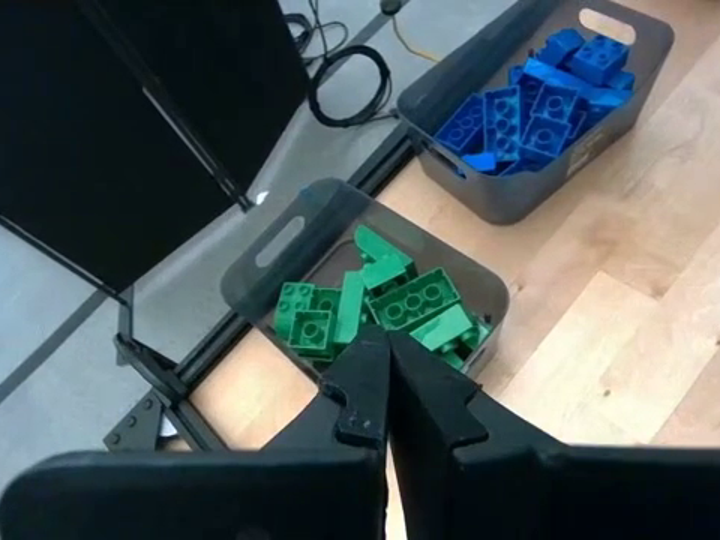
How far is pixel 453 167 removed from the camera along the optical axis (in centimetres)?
42.1

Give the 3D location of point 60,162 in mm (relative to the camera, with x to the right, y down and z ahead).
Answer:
(-782, -281, 1231)

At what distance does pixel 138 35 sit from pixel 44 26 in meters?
0.209

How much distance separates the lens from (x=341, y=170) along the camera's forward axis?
162.5cm

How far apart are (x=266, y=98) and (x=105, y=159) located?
578mm

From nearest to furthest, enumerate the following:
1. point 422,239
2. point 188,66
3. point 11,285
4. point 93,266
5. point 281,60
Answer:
1. point 422,239
2. point 188,66
3. point 93,266
4. point 281,60
5. point 11,285

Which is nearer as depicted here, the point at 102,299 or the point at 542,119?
the point at 542,119

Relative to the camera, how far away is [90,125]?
1.212 metres

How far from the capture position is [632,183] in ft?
1.402

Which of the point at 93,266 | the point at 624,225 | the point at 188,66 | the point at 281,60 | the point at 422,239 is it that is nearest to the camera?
the point at 422,239

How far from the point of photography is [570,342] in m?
0.378

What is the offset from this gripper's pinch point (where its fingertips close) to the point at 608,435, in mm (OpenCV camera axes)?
(167, 95, 233)

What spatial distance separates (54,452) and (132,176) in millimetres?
878

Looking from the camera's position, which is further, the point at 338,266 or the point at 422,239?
the point at 338,266

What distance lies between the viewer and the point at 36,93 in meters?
1.094

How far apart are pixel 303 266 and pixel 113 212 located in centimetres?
118.9

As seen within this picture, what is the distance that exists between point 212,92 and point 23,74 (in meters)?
0.495

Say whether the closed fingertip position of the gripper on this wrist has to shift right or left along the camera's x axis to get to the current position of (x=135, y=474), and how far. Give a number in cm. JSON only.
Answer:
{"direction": "left", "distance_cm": 2.1}

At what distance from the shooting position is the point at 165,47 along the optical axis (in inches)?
48.71

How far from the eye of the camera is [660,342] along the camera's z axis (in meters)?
0.362

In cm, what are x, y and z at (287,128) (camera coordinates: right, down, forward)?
(-27.0, -52.3, 178.9)

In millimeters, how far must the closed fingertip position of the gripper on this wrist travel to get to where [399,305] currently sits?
258

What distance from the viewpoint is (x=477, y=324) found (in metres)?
0.342

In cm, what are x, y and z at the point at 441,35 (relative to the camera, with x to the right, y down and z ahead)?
(30.0, -86.7, 181.1)

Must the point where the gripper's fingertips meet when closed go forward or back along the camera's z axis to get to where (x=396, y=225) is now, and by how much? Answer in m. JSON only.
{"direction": "forward", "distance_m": 0.287}

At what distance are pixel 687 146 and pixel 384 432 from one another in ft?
1.568

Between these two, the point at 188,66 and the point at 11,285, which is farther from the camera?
the point at 11,285
